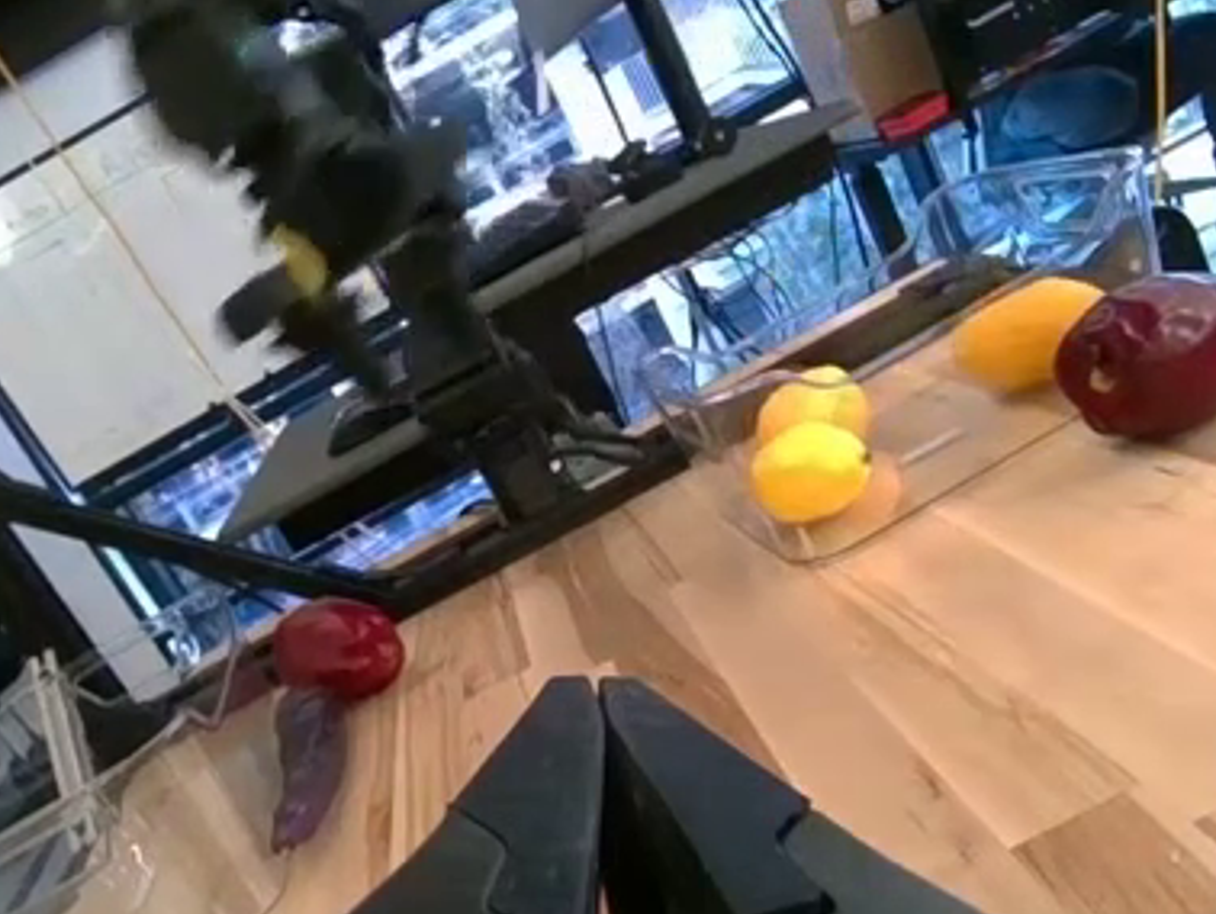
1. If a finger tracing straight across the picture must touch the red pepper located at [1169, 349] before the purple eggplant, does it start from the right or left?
Right.
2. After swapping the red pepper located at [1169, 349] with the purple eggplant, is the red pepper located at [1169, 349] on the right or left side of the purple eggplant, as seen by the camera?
Left.
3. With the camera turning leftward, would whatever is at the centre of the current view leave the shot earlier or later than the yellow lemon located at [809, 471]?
Later.
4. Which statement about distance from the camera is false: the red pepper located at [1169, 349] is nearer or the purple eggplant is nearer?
The purple eggplant is nearer.
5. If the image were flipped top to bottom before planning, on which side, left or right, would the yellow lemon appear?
Right.
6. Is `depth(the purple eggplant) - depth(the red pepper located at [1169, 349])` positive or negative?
Positive.
